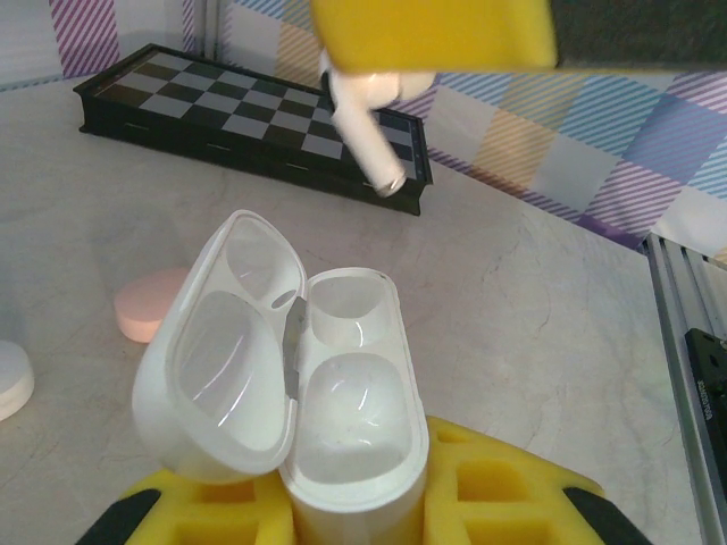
<question>Out of the point at column 656, row 117 and the point at column 151, row 159, which is closer in? Tell me briefly.</question>
<answer>It's the point at column 151, row 159.</answer>
<question>Out of the point at column 543, row 403 and the charging case at column 341, row 420, which is closer in? Tell me briefly.</question>
<answer>It's the charging case at column 341, row 420.</answer>
<question>Out of the point at column 408, row 135 and the point at column 687, row 65, which is closer in? Tell me briefly.</question>
<answer>It's the point at column 687, row 65.</answer>
<question>Out of the point at column 724, row 175 and the point at column 397, row 424, which is closer in? Tell me briefly.</question>
<answer>It's the point at column 397, row 424.</answer>
<question>Estimate the real-world distance between the point at column 397, row 424 and the charging case at column 341, row 420. Tell me briefly.</question>
<answer>The distance is about 0.8 centimetres.</answer>
<question>What is the distance between the point at column 687, row 65 and the point at column 151, row 159, measured point to point? Tell me briefly.</question>
<answer>Roughly 45.8 centimetres.</answer>
